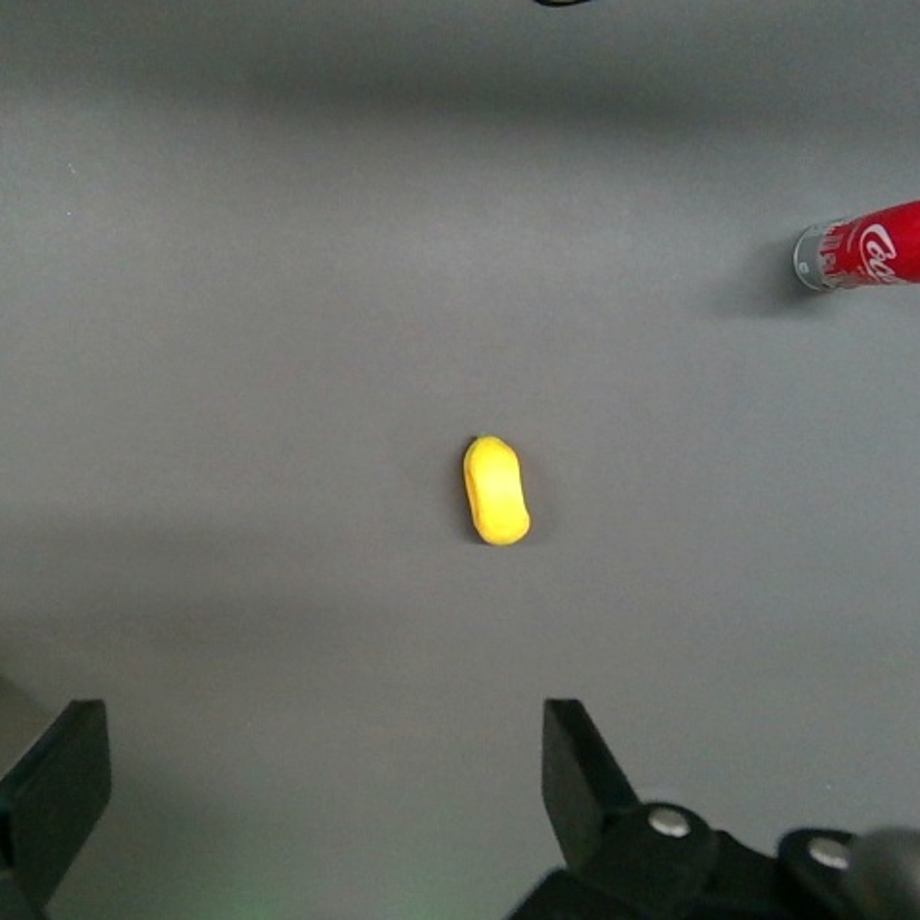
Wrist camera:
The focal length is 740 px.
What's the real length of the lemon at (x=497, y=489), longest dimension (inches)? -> It comes to about 3 inches.
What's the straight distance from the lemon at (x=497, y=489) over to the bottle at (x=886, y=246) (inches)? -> About 12 inches.
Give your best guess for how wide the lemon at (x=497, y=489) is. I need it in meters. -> The lemon at (x=497, y=489): about 0.04 meters.
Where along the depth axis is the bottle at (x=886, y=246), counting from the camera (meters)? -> About 0.47 meters from the camera.
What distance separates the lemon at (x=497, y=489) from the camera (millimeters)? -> 551 millimeters, roughly.
